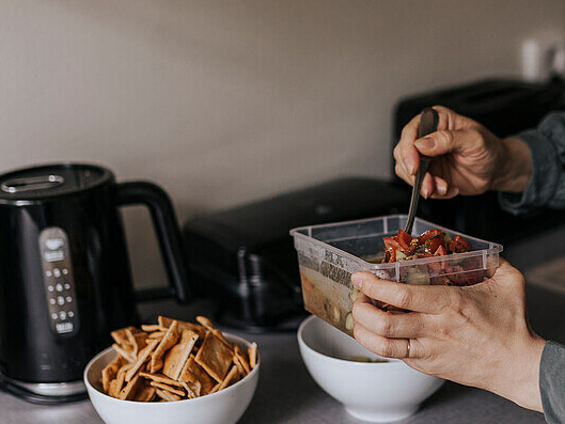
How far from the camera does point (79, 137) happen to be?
1.42 m

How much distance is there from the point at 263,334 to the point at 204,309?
130mm

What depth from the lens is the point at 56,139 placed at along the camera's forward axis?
1.40m

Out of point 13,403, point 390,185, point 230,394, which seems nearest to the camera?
point 230,394

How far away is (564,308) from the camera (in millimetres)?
1486

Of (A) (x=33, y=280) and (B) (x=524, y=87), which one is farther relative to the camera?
(B) (x=524, y=87)

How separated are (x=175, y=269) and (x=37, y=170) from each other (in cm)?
22

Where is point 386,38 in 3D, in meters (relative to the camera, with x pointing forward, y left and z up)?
(1.71, -0.18, 0.30)

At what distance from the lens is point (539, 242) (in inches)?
71.1

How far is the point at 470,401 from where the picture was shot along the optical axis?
3.99 feet

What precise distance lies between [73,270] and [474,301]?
0.52 metres

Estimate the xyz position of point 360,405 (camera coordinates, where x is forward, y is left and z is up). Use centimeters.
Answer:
(115, -9, -23)

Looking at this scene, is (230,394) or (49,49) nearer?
(230,394)

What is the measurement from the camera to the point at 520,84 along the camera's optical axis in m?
1.78

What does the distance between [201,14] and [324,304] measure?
1.94 ft

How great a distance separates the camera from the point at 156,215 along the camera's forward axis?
1.29 metres

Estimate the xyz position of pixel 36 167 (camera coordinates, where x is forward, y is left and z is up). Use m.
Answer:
(1.28, 0.31, 0.06)

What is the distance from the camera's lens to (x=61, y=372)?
1229 mm

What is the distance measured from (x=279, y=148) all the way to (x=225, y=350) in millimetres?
567

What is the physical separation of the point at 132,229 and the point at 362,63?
1.64ft

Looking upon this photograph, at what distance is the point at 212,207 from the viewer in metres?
1.57

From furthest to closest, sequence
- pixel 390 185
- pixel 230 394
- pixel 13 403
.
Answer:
pixel 390 185
pixel 13 403
pixel 230 394

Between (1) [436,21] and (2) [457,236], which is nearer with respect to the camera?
(2) [457,236]
